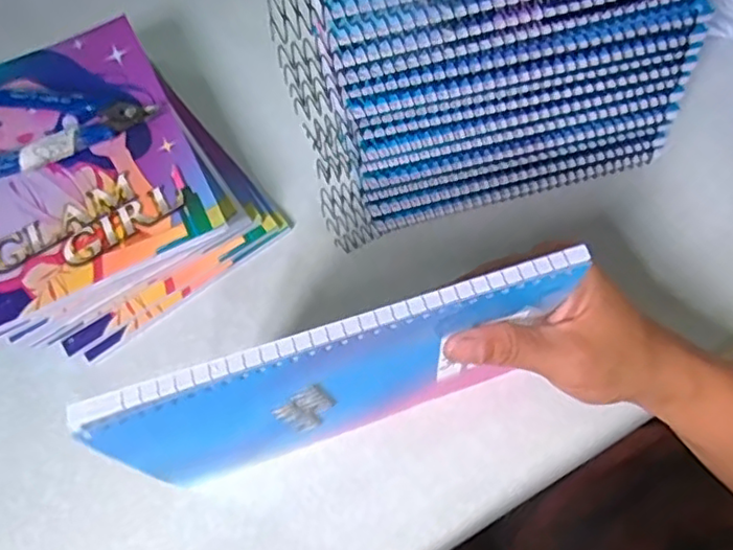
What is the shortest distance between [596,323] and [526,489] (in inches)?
4.69

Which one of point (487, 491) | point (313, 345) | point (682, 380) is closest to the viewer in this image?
point (313, 345)

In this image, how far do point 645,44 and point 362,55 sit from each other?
155mm

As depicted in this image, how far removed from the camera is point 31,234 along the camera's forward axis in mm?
385

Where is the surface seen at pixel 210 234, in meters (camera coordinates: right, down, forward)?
(-0.090, -0.023, 0.380)

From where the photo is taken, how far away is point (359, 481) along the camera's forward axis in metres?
0.353

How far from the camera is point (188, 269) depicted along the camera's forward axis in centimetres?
40.8

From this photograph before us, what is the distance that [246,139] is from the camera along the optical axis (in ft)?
1.526

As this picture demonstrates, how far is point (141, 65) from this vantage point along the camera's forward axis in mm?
443

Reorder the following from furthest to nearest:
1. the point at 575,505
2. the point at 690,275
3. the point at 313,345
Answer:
the point at 575,505 → the point at 690,275 → the point at 313,345

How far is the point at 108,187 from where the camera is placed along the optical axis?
0.397 metres

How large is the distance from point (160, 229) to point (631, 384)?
0.264 metres

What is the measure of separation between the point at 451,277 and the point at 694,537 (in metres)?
0.230

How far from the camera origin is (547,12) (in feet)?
1.049

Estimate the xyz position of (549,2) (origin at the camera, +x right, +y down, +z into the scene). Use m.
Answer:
(0.088, -0.131, 0.316)

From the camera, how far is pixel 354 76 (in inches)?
12.80

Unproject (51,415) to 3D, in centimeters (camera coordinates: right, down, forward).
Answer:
(-18.2, 8.1, 38.1)

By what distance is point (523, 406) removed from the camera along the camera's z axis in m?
0.365

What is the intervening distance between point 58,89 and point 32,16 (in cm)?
18.1

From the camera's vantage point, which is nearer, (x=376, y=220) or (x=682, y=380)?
(x=682, y=380)

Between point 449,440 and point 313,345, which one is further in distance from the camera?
point 449,440

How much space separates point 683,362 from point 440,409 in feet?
0.427

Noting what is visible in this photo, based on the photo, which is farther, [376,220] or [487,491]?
[376,220]
